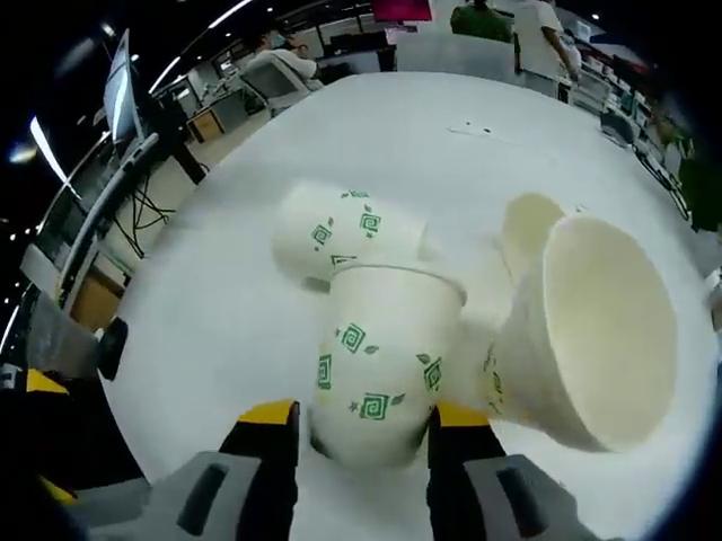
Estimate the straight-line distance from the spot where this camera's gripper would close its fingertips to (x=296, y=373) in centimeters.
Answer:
6.7

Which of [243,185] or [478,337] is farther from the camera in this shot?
[243,185]

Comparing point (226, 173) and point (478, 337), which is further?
point (226, 173)

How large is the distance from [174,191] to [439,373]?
369.1 cm

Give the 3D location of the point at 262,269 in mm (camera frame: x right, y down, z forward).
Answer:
(-95, -19, 215)

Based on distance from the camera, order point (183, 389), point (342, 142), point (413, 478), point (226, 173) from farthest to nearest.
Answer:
point (226, 173) → point (342, 142) → point (183, 389) → point (413, 478)

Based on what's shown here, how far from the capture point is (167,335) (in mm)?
204

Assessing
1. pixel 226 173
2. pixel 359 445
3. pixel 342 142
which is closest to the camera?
pixel 359 445

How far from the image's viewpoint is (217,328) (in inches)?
7.62

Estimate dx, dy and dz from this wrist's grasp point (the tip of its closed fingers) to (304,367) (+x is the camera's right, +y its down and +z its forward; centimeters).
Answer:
(-5.2, 0.1, 3.3)

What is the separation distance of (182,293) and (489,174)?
15.47 inches

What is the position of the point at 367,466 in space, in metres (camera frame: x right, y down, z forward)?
(0.003, 0.074, 0.080)

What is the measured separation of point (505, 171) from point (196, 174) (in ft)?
1.952

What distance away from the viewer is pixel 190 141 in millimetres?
3475

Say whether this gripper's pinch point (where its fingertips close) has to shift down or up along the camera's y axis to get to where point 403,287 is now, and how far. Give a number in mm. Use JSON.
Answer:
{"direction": "up", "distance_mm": 56}

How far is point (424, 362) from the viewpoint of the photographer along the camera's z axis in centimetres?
9.1

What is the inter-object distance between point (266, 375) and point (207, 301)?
0.117 meters

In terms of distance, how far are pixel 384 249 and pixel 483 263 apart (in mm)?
95

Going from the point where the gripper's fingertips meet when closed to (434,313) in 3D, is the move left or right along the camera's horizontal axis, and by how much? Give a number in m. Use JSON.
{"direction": "right", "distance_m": 0.019}

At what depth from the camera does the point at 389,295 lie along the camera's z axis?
0.095m

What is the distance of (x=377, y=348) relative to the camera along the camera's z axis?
0.089 meters

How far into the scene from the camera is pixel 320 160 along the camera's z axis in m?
0.298

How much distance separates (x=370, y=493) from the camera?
4.31 inches

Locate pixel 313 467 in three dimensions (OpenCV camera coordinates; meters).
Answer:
(-0.032, 0.119, 0.124)

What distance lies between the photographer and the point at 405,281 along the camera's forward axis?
0.095 meters

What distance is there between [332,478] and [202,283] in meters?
0.235

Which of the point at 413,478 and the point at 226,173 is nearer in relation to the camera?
the point at 413,478
